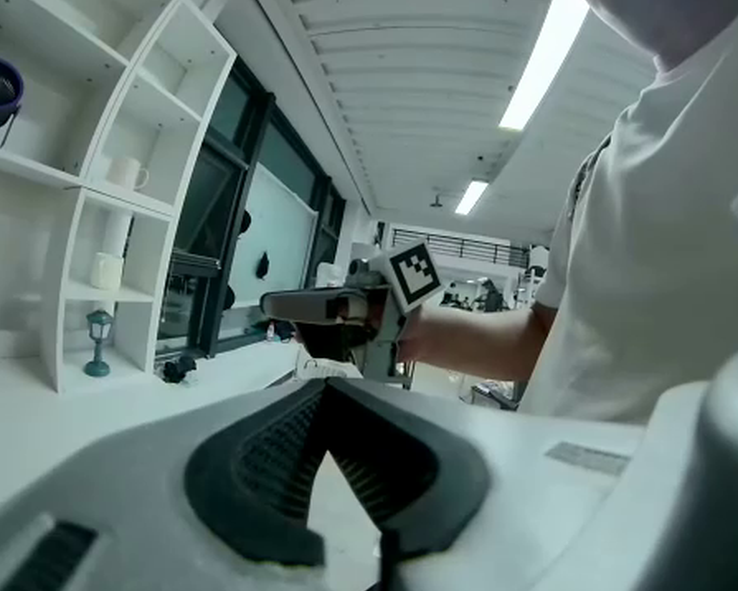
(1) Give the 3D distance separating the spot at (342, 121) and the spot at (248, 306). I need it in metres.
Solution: 2.25
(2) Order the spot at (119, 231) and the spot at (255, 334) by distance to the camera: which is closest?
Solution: spot at (119, 231)
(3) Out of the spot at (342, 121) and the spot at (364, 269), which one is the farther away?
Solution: spot at (342, 121)
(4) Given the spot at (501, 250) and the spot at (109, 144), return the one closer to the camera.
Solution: spot at (109, 144)
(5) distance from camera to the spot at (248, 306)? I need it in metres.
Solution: 2.32
